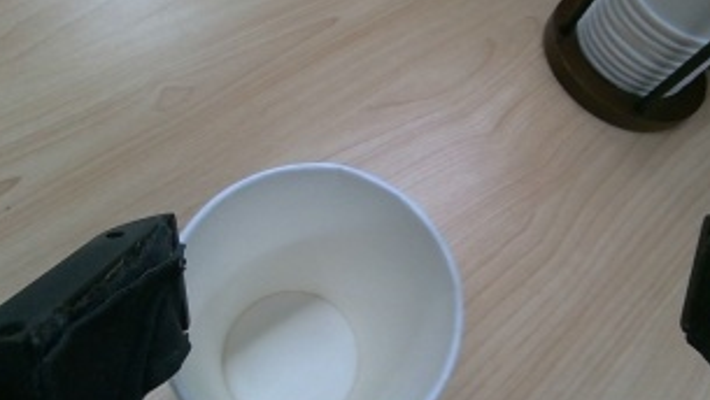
point <476, 340> z-depth: 22cm
closest to lens, point <289, 89> or point <278, 222>: Point <278, 222>
foreground pick, point <611, 389> vs point <422, 245>: Point <422, 245>
point <129, 219> camera range: 22cm
